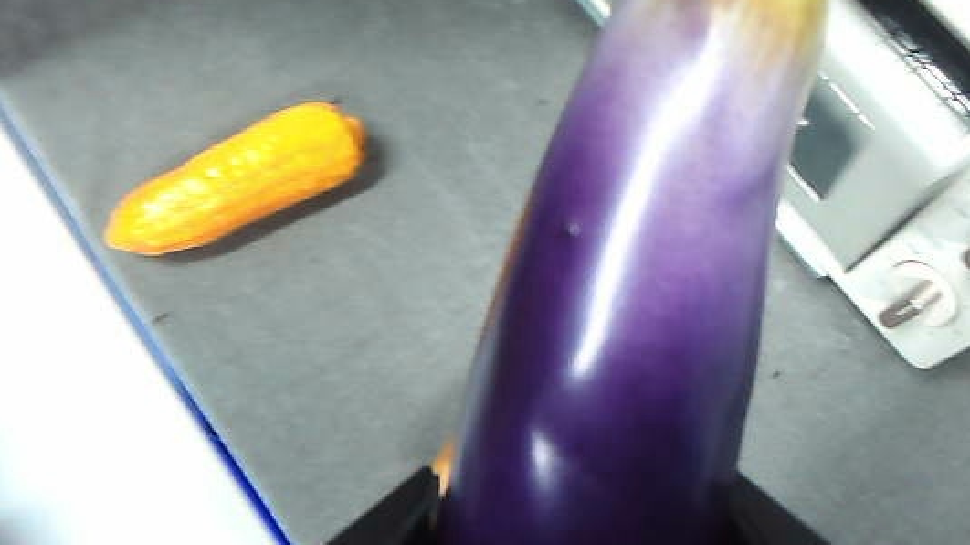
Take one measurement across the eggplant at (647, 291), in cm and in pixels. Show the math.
True size ≈ 3.2 cm
Edge pixels: (506, 268), (762, 311)
Apparent size = sqrt((762 - 506)^2 + (311 - 268)^2) = 260 px
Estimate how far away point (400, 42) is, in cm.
51.1
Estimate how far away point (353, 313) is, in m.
0.44
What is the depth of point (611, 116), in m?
0.10
